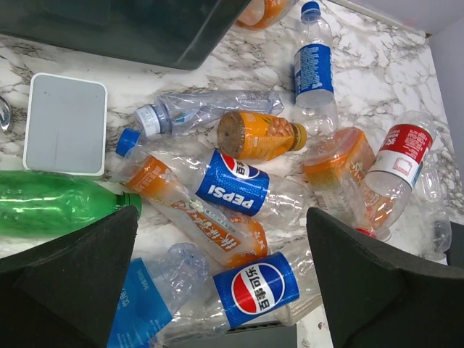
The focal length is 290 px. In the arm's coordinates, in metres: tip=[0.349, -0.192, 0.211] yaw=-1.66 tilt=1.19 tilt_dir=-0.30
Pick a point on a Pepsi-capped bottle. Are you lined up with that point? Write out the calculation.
Pepsi-capped bottle: pixel (276, 201)
Going straight down, the gripper lands at: (149, 235)
Gap right in the image ≈ 0.132 m
Gap up in the image ≈ 0.040 m
Image right, in the arm's axes = (cos(yaw), sin(yaw)) = (cos(-1.66), sin(-1.66)) = (-0.089, -0.996)
Image up, in the arm's axes = (-sin(yaw), cos(yaw)) = (0.996, -0.089)
Move = gap right × image right + gap up × image up = 0.132 × (-0.089, -0.996) + 0.040 × (0.996, -0.089) = (0.028, -0.135) m
Goal = tip + move = (0.349, -0.192) + (0.028, -0.135) = (0.377, -0.327) m
Length of the move = √(0.028² + (-0.135)²) = 0.138 m
Lined up (within 0.02 m)? 0.138 ≥ 0.02, so no
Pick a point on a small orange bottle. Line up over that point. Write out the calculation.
Small orange bottle: pixel (341, 161)
Going straight down, the gripper lands at: (149, 235)
Gap right in the image ≈ 0.228 m
Gap up in the image ≈ 0.099 m
Image right, in the arm's axes = (cos(yaw), sin(yaw)) = (cos(-1.66), sin(-1.66)) = (-0.089, -0.996)
Image up, in the arm's axes = (-sin(yaw), cos(yaw)) = (0.996, -0.089)
Move = gap right × image right + gap up × image up = 0.228 × (-0.089, -0.996) + 0.099 × (0.996, -0.089) = (0.078, -0.236) m
Goal = tip + move = (0.349, -0.192) + (0.078, -0.236) = (0.427, -0.428) m
Length of the move = √(0.078² + (-0.236)²) = 0.249 m
Lined up already (within 0.02 m)? 0.249 ≥ 0.02, so no
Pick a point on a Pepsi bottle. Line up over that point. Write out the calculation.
Pepsi bottle: pixel (278, 286)
Going straight down, the gripper lands at: (149, 235)
Gap right in the image ≈ 0.110 m
Gap up in the image ≈ -0.051 m
Image right, in the arm's axes = (cos(yaw), sin(yaw)) = (cos(-1.66), sin(-1.66)) = (-0.089, -0.996)
Image up, in the arm's axes = (-sin(yaw), cos(yaw)) = (0.996, -0.089)
Move = gap right × image right + gap up × image up = 0.110 × (-0.089, -0.996) + (-0.051) × (0.996, -0.089) = (-0.061, -0.105) m
Goal = tip + move = (0.349, -0.192) + (-0.061, -0.105) = (0.288, -0.297) m
Length of the move = √((-0.061)² + (-0.105)²) = 0.121 m
Lined up already (within 0.02 m)? 0.121 ≥ 0.02, so no
